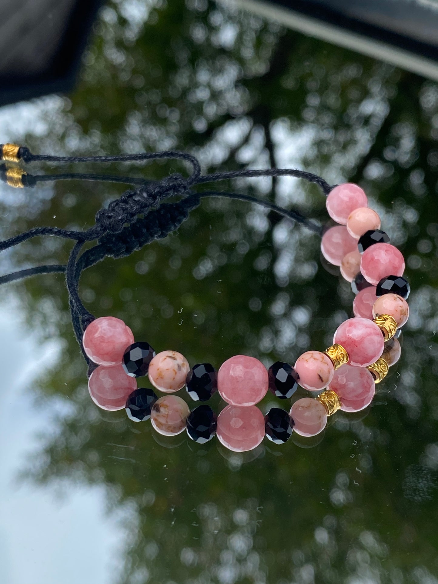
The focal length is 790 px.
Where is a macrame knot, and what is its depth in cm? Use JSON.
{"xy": [138, 202], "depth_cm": 18.1}
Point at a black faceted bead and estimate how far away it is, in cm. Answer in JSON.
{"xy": [282, 379], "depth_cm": 16.1}
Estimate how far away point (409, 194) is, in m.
0.205
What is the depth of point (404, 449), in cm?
16.1
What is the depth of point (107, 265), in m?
0.186
